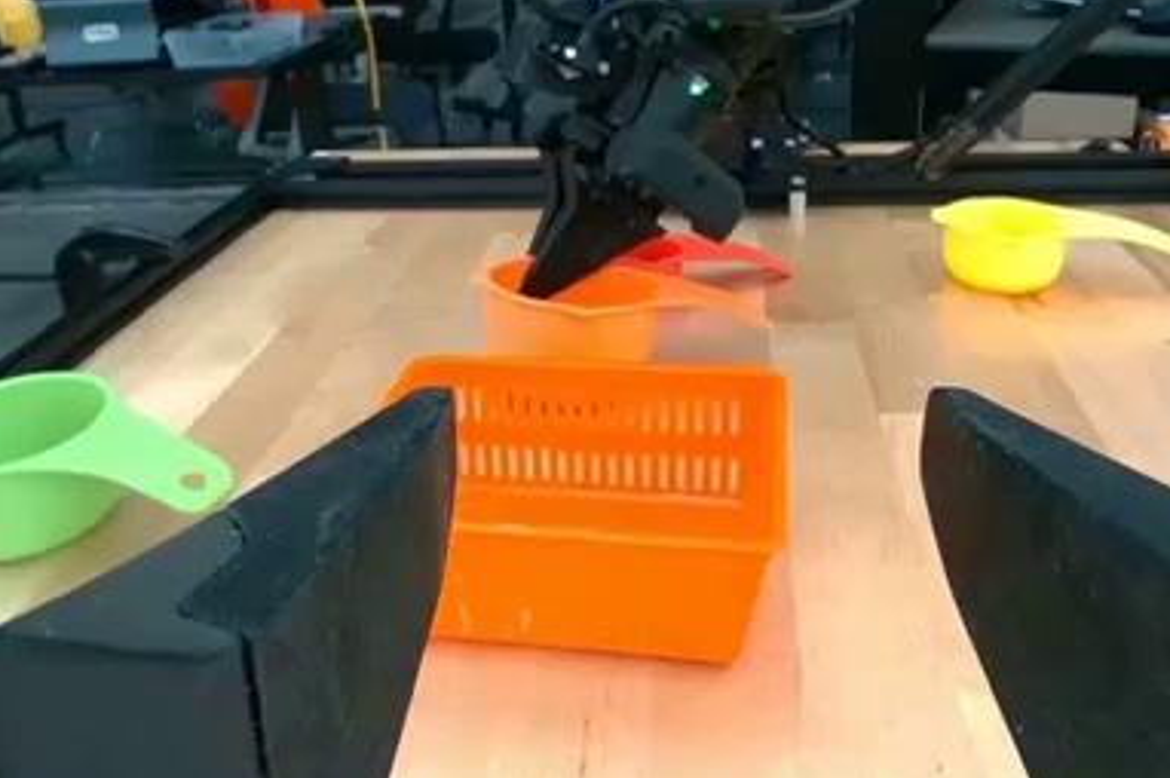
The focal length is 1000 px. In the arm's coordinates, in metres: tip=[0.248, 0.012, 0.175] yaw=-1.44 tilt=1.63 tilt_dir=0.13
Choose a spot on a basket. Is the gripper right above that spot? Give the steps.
Basket: at (623, 457)
Spot straight below the gripper: below the image
Error right in the image ≈ -0.002 m
Error up in the image ≈ 0.263 m
Image right, in the arm's axes = (cos(yaw), sin(yaw)) = (cos(-1.44), sin(-1.44)) = (0.130, -0.991)
Image up, in the arm's axes = (-sin(yaw), cos(yaw)) = (0.991, 0.130)
Move = error right · image right + error up · image up = -0.002 · (0.130, -0.991) + 0.263 · (0.991, 0.130) = (0.260, 0.036) m
Target = tip + move = (0.248, 0.012) + (0.260, 0.036) = (0.508, 0.048) m
Length of the move = √(0.260² + 0.036²) = 0.262 m
Lined up (within 0.02 m)? 0.262 ≥ 0.02, so no
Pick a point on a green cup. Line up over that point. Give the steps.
Green cup: at (38, 470)
Spot straight below the gripper: below the image
Error right in the image ≈ -0.220 m
Error up in the image ≈ 0.228 m
Image right, in the arm's axes = (cos(yaw), sin(yaw)) = (cos(-1.44), sin(-1.44)) = (0.130, -0.991)
Image up, in the arm's axes = (-sin(yaw), cos(yaw)) = (0.991, 0.130)
Move = error right · image right + error up · image up = -0.220 · (0.130, -0.991) + 0.228 · (0.991, 0.130) = (0.197, 0.248) m
Target = tip + move = (0.248, 0.012) + (0.197, 0.248) = (0.445, 0.260) m
Length of the move = √(0.197² + 0.248²) = 0.317 m
Lined up to begin with (within 0.02 m)? 0.317 ≥ 0.02, so no
